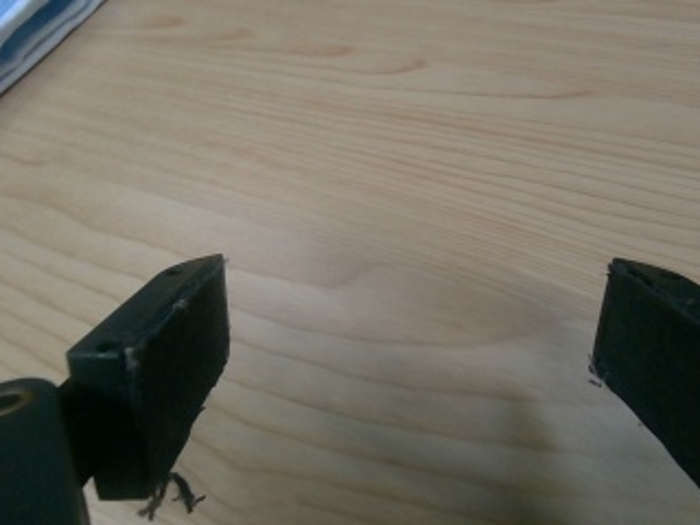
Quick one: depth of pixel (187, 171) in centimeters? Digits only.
17.3

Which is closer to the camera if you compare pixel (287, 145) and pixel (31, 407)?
pixel (31, 407)

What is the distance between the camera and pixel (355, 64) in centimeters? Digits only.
19.7

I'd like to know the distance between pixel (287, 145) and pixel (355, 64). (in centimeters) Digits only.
5.1

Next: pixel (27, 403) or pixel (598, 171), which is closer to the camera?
pixel (27, 403)

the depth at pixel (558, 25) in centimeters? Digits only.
20.1

